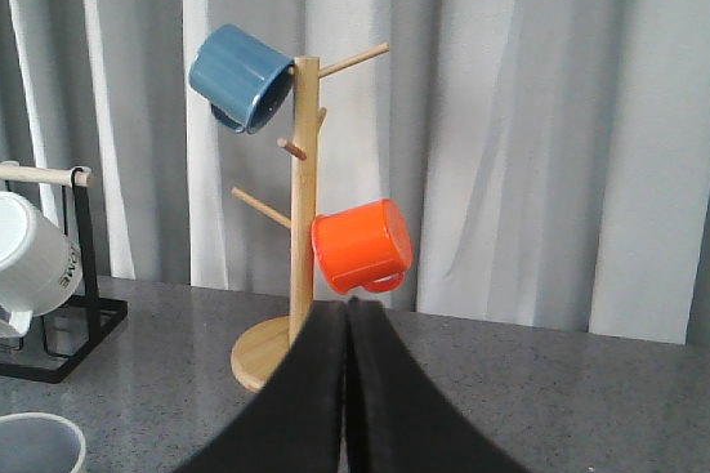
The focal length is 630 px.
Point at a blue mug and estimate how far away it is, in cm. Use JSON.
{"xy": [240, 76], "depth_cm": 52.0}
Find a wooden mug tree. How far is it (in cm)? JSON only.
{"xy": [303, 209], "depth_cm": 56.5}
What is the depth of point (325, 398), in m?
0.080
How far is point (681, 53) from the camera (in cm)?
56.8
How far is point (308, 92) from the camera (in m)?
0.535
